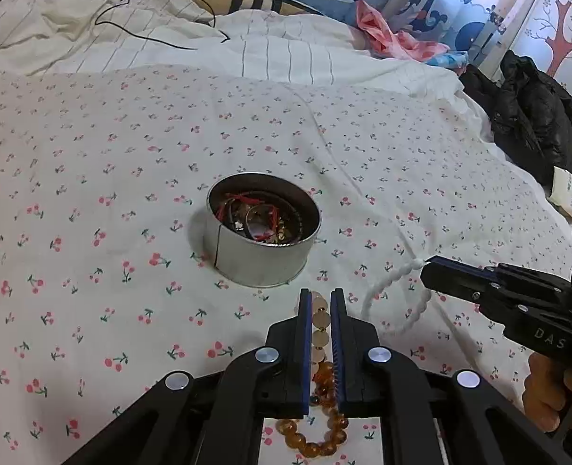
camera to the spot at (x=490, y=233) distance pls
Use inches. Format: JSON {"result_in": 15.6}
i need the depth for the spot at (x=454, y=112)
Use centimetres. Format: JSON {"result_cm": 68.2}
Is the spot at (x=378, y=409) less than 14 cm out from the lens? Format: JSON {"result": true}
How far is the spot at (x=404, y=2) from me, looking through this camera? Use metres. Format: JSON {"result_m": 0.776}
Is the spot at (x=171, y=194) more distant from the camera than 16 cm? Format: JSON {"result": true}
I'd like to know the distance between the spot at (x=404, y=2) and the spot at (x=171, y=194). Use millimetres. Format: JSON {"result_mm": 1113}
